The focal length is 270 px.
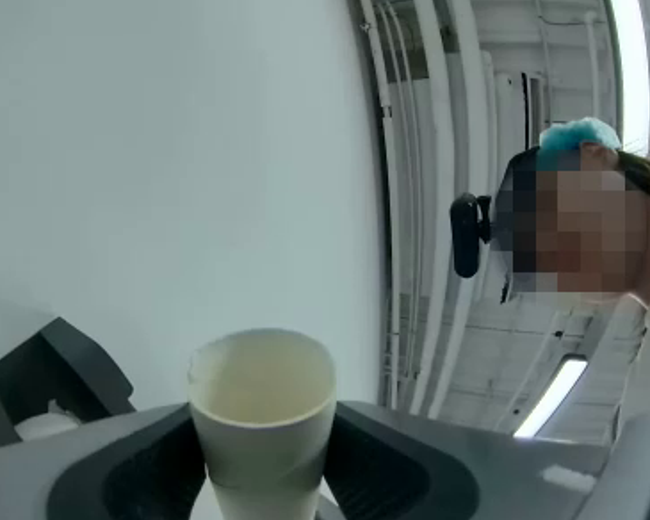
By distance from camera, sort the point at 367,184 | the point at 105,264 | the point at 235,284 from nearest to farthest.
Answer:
the point at 105,264 → the point at 235,284 → the point at 367,184

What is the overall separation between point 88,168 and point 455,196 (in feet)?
5.494

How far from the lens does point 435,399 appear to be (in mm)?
2275

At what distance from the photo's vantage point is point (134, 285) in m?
0.231

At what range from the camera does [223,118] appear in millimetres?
351

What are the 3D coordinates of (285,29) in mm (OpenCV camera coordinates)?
(-64, -539, 521)

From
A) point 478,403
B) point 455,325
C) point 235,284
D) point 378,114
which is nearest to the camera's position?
point 235,284

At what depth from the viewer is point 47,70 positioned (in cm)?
12.6

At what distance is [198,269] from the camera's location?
0.319m

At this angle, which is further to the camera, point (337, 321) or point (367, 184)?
point (367, 184)

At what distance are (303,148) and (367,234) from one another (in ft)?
2.561

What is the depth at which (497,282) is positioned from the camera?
5.763 feet

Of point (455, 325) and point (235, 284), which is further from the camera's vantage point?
point (455, 325)

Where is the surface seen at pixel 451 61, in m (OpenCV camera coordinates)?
(0.682, -0.999, 1.200)

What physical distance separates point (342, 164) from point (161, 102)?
730 millimetres

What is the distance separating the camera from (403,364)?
231.2 centimetres

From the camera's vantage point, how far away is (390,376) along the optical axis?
7.511 feet

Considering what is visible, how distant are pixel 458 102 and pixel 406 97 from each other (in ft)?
0.893

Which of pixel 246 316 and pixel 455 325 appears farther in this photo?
pixel 455 325

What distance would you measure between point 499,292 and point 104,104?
85.27 inches

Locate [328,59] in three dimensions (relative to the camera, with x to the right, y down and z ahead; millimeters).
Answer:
(38, -656, 789)

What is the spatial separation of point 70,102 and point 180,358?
1.008ft

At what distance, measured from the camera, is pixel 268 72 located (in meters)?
0.460
